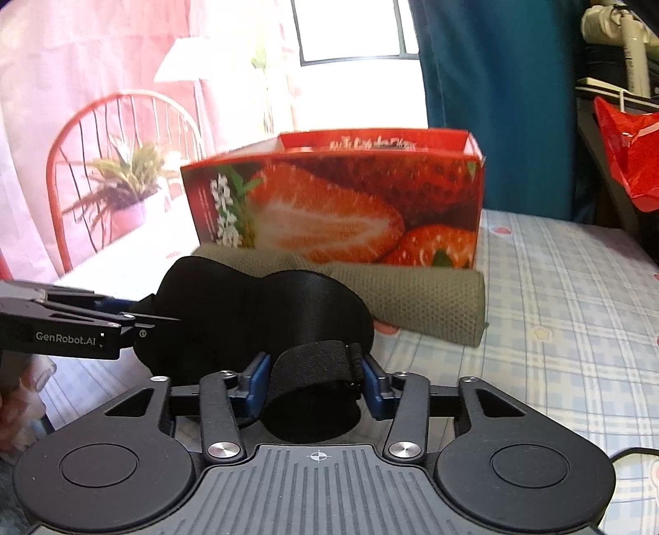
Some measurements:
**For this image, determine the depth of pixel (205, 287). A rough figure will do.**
About 192 mm

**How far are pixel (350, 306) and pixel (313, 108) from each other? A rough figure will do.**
About 2045 mm

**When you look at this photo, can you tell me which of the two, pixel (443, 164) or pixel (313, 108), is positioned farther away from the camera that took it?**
Pixel (313, 108)

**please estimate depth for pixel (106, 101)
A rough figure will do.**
About 426 mm

